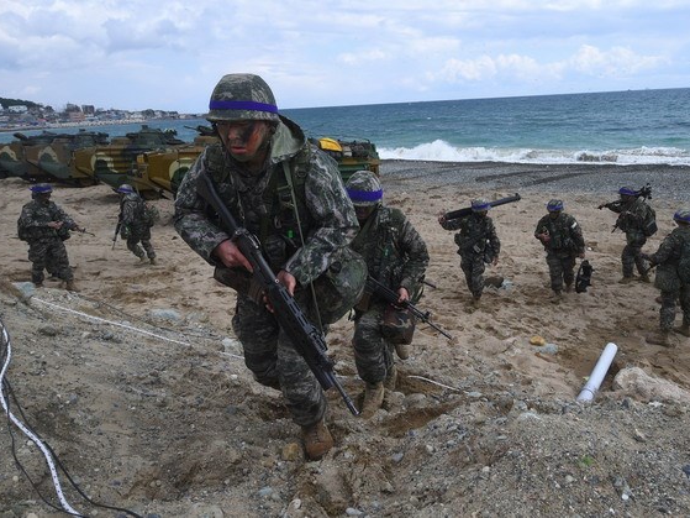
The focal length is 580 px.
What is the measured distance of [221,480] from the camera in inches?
118

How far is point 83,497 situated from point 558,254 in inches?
276

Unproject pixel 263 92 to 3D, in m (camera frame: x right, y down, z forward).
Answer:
(-0.41, -0.84, 2.89)

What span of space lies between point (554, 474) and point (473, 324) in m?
4.52

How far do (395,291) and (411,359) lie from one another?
4.17ft

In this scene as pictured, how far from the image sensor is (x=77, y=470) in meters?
2.89

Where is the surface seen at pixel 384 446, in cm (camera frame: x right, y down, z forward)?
(23, 110, 337)

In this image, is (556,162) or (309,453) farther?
(556,162)

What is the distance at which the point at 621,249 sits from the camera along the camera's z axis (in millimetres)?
10544

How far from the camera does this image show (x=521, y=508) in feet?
8.01

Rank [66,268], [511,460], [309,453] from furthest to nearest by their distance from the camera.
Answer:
[66,268]
[309,453]
[511,460]

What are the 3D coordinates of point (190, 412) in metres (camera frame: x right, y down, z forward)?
(-1.03, 1.02, 3.82)

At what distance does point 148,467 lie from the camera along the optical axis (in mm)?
3062

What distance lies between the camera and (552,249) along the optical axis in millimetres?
8184

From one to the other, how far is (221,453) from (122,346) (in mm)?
2153

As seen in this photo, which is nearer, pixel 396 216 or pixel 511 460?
pixel 511 460

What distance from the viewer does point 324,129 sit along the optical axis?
3018 inches

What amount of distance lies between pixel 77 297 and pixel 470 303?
5.01 metres

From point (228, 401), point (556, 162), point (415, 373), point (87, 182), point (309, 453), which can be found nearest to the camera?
point (309, 453)

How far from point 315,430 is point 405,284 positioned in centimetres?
157

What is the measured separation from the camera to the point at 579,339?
6740mm

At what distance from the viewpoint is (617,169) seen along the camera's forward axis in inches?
910
